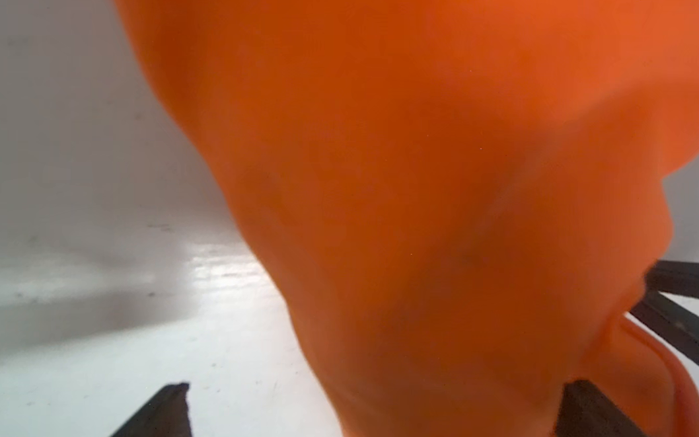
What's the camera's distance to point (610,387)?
5.1 inches
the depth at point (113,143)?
3.9 inches
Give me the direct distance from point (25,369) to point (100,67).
2.7 inches
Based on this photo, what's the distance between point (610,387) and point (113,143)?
5.6 inches
